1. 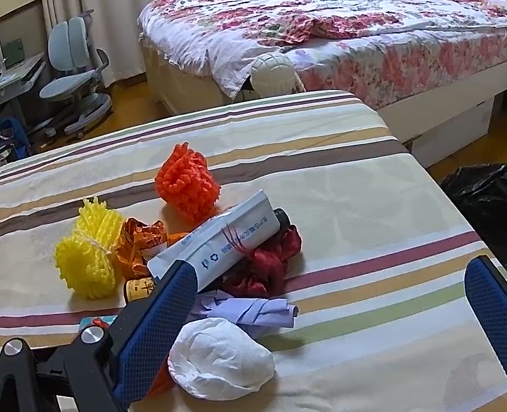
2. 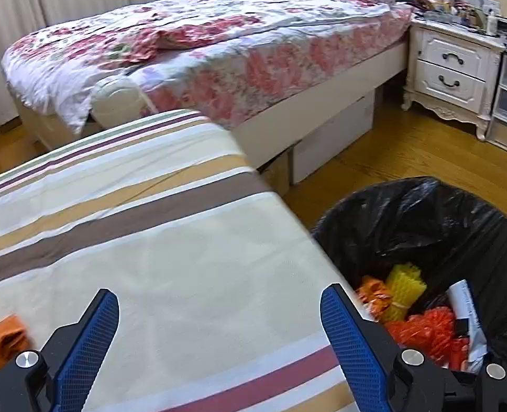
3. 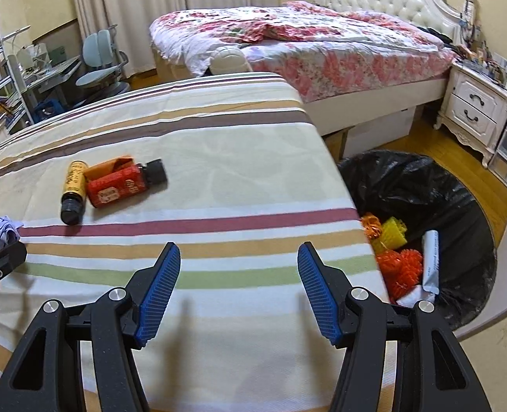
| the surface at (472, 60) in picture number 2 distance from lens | 122.6 cm |
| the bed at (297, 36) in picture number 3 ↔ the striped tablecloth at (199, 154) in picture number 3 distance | 66.1 cm |
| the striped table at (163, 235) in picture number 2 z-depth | 20.7 cm |
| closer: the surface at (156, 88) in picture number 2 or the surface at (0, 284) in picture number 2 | the surface at (0, 284) in picture number 2 |
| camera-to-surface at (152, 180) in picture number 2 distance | 25.5 cm |
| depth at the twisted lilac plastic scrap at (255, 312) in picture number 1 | 18.7 cm |
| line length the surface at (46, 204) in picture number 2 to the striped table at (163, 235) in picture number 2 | 13.1 cm |
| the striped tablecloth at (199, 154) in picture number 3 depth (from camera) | 21.9 cm |
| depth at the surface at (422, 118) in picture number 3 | 143.4 cm |
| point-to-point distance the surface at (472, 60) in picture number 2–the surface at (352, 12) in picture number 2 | 74.8 cm |
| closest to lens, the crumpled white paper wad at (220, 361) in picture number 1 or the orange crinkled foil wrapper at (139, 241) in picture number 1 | the crumpled white paper wad |
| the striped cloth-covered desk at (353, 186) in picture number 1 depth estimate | 29.0 cm |
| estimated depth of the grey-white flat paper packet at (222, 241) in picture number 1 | 20.7 cm |
